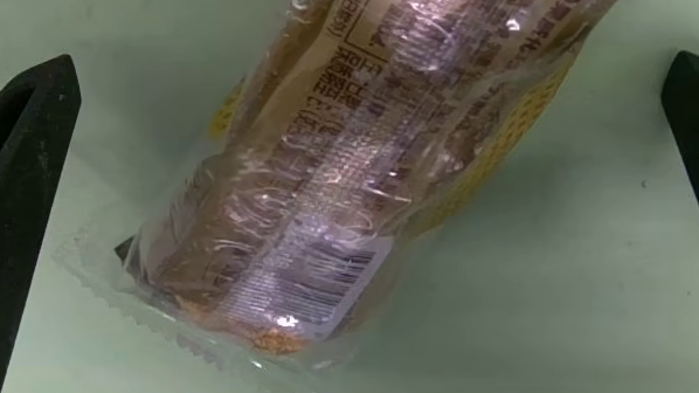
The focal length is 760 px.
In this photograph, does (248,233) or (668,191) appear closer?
(248,233)

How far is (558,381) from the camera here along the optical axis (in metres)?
0.159

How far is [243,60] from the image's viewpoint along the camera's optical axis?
135mm

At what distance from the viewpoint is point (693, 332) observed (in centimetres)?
15.0

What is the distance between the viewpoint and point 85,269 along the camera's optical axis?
16.3 cm

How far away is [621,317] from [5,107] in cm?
11.6

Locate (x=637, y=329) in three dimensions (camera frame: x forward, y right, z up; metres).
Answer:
(0.151, 0.055, -0.025)

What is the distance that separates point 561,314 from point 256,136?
0.078 meters

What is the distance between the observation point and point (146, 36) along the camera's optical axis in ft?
0.445

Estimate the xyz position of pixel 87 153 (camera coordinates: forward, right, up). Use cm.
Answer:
(14.9, -5.3, 0.9)

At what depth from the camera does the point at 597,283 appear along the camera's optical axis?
148 mm

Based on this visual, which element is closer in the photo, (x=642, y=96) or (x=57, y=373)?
(x=642, y=96)

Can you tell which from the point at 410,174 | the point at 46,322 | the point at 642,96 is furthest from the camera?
the point at 46,322

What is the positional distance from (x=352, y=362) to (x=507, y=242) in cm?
4.3

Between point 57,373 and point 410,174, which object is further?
point 57,373

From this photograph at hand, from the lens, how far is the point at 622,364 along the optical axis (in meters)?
0.155

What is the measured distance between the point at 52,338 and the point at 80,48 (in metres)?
0.072

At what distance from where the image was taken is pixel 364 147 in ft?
0.340

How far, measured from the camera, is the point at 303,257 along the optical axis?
116mm

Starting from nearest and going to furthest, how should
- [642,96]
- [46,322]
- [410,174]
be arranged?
[410,174] → [642,96] → [46,322]

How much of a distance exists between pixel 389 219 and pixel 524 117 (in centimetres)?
2.4

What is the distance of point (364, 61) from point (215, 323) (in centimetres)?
5.5

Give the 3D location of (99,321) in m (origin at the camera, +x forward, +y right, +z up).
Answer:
(0.169, -0.056, -0.027)
